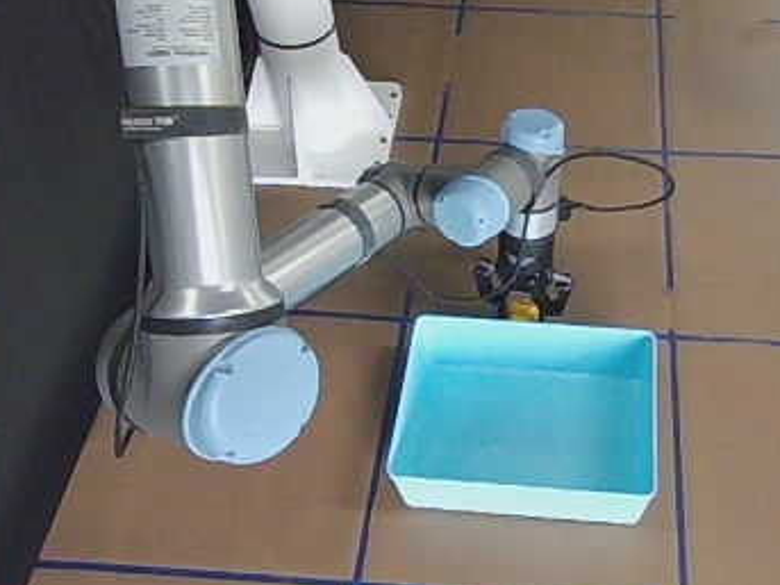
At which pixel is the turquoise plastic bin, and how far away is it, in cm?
(537, 419), 114.9 cm
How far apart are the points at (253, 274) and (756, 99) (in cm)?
117.0
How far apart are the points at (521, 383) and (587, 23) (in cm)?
87.8
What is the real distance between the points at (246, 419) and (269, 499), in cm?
45.7
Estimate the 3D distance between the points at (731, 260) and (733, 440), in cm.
32.9
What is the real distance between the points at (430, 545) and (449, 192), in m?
0.438
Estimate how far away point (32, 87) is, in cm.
108.4
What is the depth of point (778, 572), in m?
1.031
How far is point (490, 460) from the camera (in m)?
1.113
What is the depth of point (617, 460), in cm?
111.6
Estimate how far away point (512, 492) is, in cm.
101.4
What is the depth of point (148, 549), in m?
1.048
